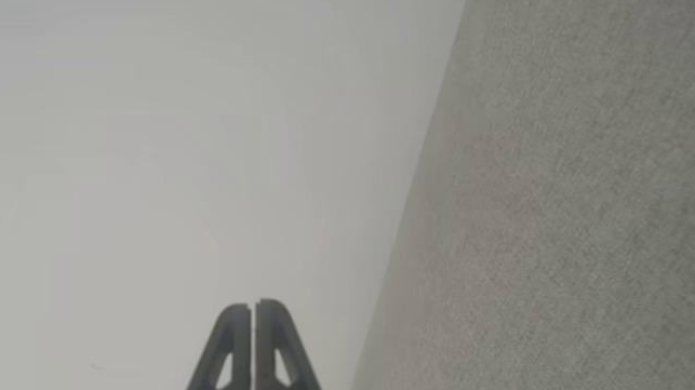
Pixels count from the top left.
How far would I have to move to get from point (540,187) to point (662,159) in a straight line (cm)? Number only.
6.9
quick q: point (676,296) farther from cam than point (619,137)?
nope
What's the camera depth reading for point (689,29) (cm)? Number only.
18.7
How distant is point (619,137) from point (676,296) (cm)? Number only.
6.0
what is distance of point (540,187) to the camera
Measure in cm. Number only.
26.1
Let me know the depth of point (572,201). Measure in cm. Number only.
23.7
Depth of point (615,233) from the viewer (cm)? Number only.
21.1
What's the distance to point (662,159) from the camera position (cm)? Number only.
19.4
